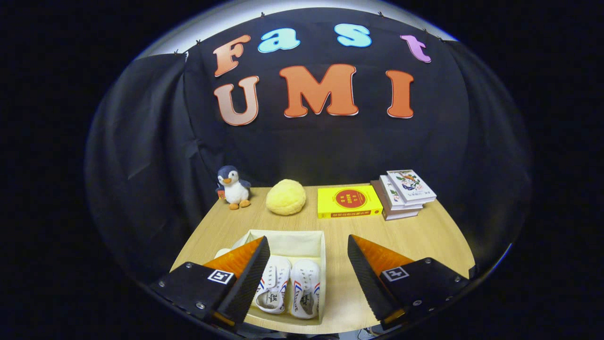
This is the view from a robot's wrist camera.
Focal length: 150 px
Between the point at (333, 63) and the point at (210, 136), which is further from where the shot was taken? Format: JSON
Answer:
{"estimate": "point at (210, 136)"}
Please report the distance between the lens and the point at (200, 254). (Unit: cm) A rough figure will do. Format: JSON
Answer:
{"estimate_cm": 39}
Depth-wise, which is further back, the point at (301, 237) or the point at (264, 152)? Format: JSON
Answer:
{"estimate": "point at (264, 152)"}
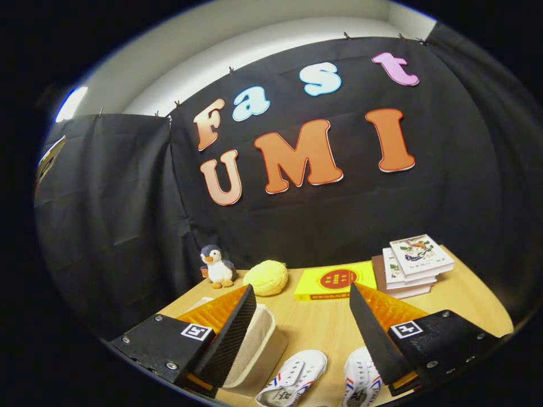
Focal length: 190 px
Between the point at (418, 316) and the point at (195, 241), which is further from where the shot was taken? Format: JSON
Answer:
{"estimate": "point at (195, 241)"}
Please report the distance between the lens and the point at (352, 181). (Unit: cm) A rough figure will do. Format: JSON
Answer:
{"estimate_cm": 69}
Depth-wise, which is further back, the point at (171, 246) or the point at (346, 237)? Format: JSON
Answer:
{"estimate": "point at (171, 246)"}
